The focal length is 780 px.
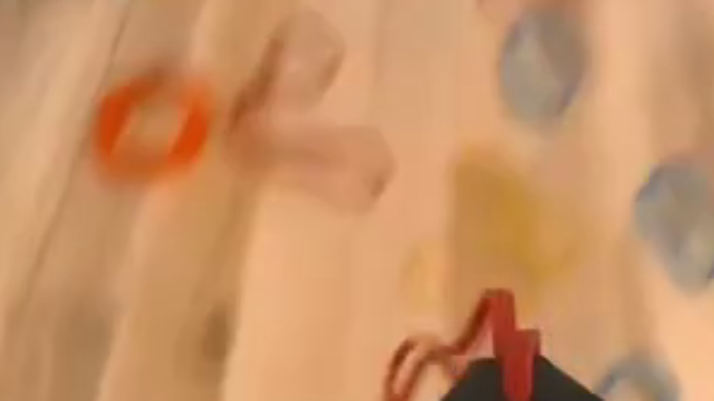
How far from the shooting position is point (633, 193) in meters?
0.403

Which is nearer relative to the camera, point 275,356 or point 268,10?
point 275,356

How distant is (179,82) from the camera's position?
1.231ft

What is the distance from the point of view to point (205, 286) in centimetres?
32.0

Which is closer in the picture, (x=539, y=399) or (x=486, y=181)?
(x=539, y=399)

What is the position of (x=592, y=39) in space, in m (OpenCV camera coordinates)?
(0.143, -0.097, 0.465)

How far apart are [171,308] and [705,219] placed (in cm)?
27.9

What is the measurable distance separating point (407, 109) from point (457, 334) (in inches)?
4.91

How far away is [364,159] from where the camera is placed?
375mm

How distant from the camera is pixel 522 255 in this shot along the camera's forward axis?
0.364 meters

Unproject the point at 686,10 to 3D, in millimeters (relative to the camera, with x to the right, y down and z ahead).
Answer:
(219, -127, 506)

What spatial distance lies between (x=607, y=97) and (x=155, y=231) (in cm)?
26.2

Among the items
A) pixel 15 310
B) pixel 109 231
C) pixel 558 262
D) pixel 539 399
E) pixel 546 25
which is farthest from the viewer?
pixel 546 25

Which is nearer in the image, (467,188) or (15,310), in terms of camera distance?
(15,310)

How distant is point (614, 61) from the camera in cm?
46.0

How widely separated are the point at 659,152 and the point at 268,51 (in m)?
0.220

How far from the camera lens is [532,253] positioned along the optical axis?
36.6 centimetres

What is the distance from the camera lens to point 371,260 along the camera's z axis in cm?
34.4

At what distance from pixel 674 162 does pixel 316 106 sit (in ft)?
0.663

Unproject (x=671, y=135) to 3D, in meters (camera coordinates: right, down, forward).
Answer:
(0.182, -0.038, 0.436)

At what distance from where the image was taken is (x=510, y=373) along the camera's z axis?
9.6 centimetres

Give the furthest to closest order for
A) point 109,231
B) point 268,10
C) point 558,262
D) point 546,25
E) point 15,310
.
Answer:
point 546,25 → point 268,10 → point 558,262 → point 109,231 → point 15,310

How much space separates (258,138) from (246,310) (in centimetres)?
8.9
